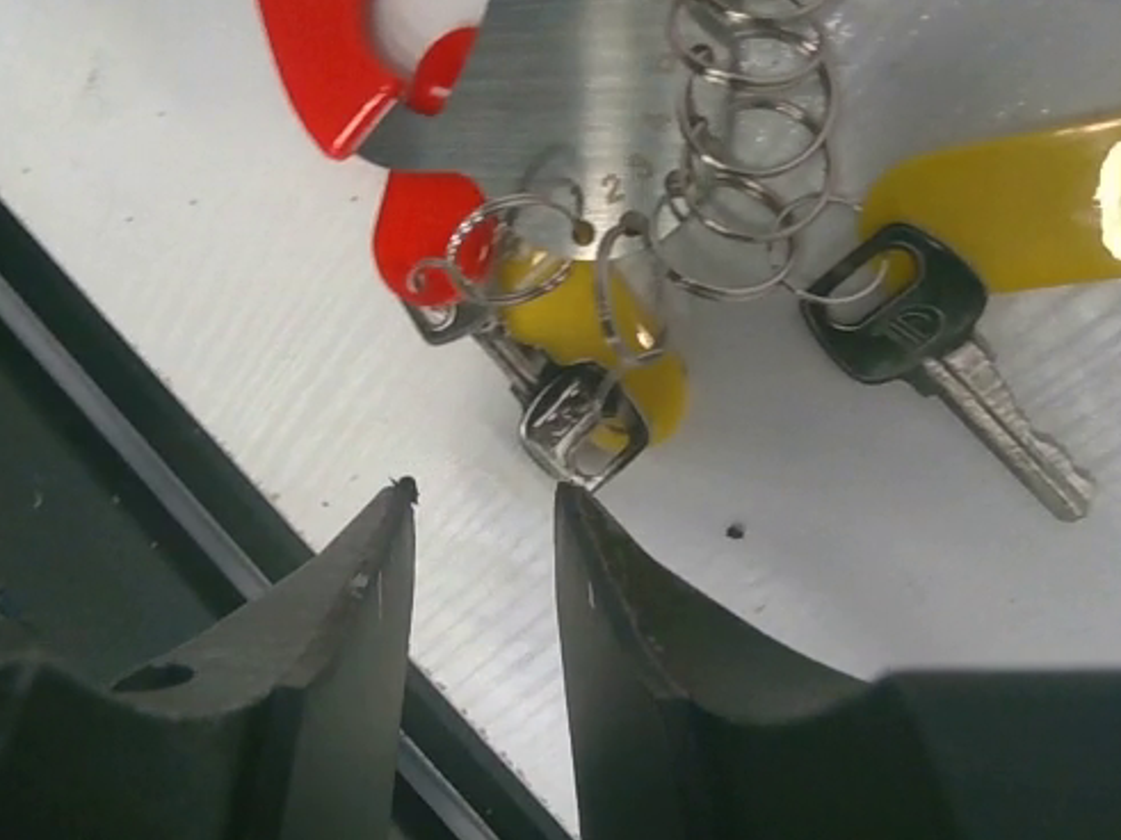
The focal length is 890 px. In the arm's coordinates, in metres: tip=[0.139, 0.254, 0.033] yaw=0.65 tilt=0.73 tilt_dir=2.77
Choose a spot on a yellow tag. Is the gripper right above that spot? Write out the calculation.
Yellow tag: at (1078, 204)
Going straight down, the gripper lands at: (526, 460)
Offset right in the picture ≈ 0.083 m
Offset up in the picture ≈ 0.049 m
Picture right, in the arm's axes = (cos(yaw), sin(yaw)) = (cos(0.65), sin(0.65)) = (0.796, 0.605)
Picture up, in the arm's axes = (-sin(yaw), cos(yaw)) = (-0.605, 0.796)
Move = offset right × picture right + offset up × picture up = 0.083 × (0.796, 0.605) + 0.049 × (-0.605, 0.796) = (0.036, 0.089) m
New position = tip + move = (0.139, 0.254) + (0.036, 0.089) = (0.175, 0.343) m
Length of the move = √(0.036² + 0.089²) = 0.096 m
Lined up (within 0.02 m)? 0.096 ≥ 0.02, so no
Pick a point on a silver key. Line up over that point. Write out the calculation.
Silver key: at (962, 377)
Going straight down, the gripper lands at: (526, 460)
Offset right in the picture ≈ 0.071 m
Offset up in the picture ≈ 0.023 m
Picture right, in the arm's axes = (cos(yaw), sin(yaw)) = (cos(0.65), sin(0.65)) = (0.796, 0.605)
Picture up, in the arm's axes = (-sin(yaw), cos(yaw)) = (-0.605, 0.796)
Move = offset right × picture right + offset up × picture up = 0.071 × (0.796, 0.605) + 0.023 × (-0.605, 0.796) = (0.043, 0.061) m
New position = tip + move = (0.139, 0.254) + (0.043, 0.061) = (0.182, 0.315) m
Length of the move = √(0.043² + 0.061²) = 0.075 m
Lined up to begin with (within 0.02 m)? 0.075 ≥ 0.02, so no
